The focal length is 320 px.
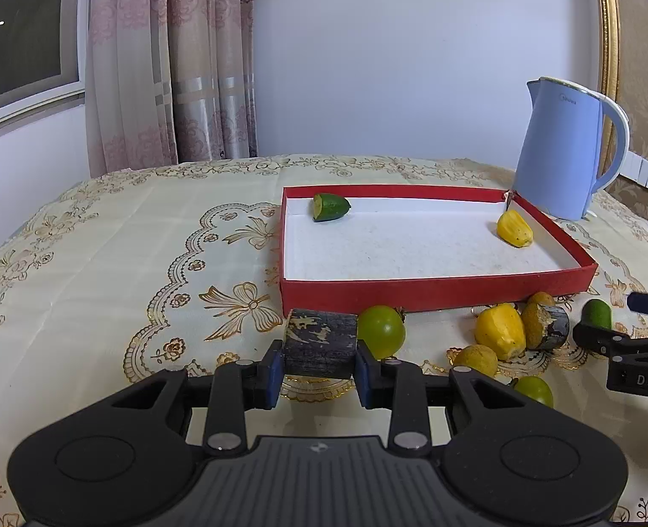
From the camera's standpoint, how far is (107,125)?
0.639 metres

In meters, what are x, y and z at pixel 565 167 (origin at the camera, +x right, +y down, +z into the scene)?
(0.390, -0.158, 0.387)

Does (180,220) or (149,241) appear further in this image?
(180,220)

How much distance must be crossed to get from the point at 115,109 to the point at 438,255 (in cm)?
82.7

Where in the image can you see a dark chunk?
(321,342)

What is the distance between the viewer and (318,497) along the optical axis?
4.5cm

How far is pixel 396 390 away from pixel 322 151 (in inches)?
48.23

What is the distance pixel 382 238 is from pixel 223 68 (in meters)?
0.927

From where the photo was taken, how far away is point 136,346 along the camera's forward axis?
200 mm

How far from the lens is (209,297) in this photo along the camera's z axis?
0.248 m

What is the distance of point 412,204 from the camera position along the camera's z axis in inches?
14.99

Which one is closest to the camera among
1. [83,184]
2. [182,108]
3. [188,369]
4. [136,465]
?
[136,465]

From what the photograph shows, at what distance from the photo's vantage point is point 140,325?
0.218 metres

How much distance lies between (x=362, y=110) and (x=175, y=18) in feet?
2.383

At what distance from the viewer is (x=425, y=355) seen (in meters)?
0.204

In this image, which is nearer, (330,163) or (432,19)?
(330,163)

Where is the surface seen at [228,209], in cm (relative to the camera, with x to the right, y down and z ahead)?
(-12.0, -6.9, 38.8)

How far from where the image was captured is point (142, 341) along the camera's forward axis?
8.08 inches
